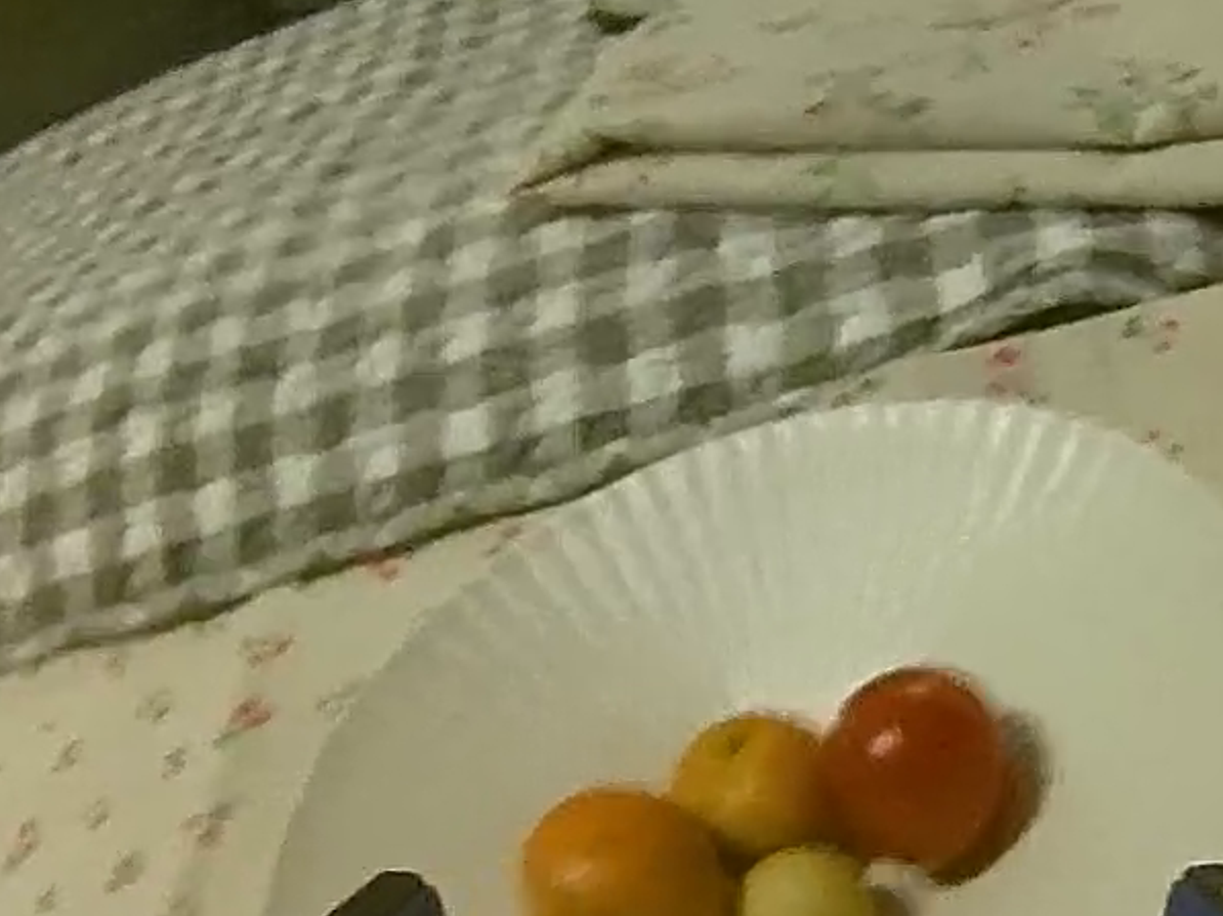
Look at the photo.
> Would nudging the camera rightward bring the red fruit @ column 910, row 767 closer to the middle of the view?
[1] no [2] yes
[2] yes
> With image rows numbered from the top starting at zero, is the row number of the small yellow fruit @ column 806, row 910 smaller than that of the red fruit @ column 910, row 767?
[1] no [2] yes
[1] no
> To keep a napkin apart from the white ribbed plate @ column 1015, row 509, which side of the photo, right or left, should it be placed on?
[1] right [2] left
[2] left
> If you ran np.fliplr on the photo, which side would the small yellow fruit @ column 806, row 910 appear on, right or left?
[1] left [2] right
[1] left
